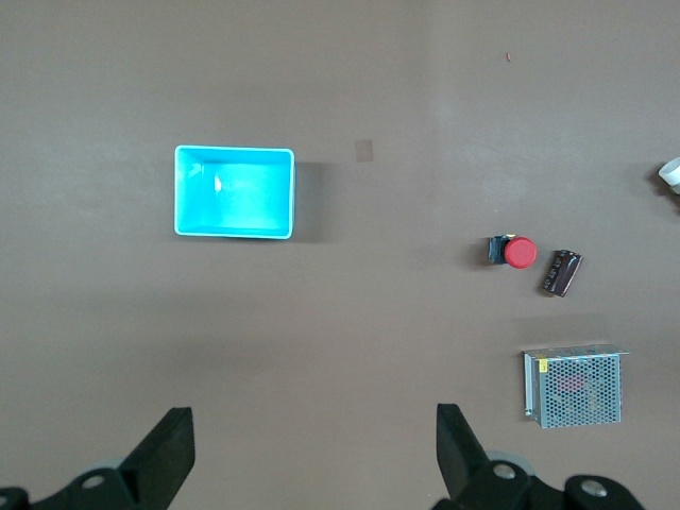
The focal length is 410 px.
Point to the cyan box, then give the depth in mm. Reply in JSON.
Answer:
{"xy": [233, 191], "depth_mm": 569}

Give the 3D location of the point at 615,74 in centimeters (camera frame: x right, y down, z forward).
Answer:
(36.7, -24.9, 55.0)

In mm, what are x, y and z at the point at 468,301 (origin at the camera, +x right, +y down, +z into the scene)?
(176, 59, 582)

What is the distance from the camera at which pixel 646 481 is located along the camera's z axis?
0.607 meters

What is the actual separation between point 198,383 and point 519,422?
1.547ft

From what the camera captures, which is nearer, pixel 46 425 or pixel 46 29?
pixel 46 29

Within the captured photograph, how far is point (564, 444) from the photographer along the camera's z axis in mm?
601

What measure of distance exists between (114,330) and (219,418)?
0.197 m

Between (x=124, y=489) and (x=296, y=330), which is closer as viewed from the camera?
(x=124, y=489)

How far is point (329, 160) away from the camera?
1.851 feet

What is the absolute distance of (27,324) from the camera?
588 millimetres

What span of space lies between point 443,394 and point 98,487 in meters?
0.554

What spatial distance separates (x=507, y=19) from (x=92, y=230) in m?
0.635

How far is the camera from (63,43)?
1.805ft

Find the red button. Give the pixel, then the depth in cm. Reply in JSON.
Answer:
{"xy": [514, 253], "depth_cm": 49.8}

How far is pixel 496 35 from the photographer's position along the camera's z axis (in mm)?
546

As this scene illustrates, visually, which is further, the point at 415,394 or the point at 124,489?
the point at 415,394

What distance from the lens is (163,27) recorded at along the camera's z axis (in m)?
0.547

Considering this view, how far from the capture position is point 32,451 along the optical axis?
1.990ft
